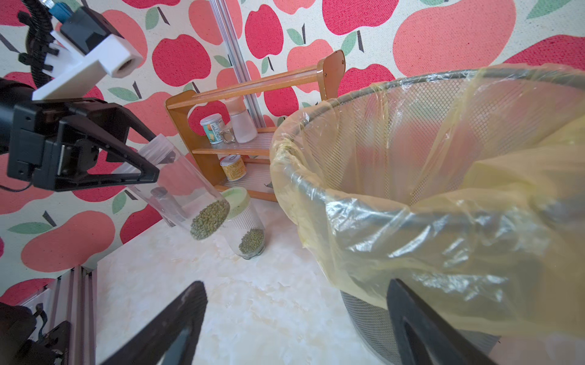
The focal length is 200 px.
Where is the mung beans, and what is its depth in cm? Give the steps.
Pixel: (210, 219)
Endpoints: (200, 211), (219, 227)
Apparent size = √((219 - 200)² + (227 - 211)²) = 25 px
Physical size ≈ 3.1 cm
Depth = focal length × physical size / apparent size = 200 × 3.1 / 25 = 24.8 cm
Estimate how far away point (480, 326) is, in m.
0.088
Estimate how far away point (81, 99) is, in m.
0.190
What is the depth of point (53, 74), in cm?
16.9
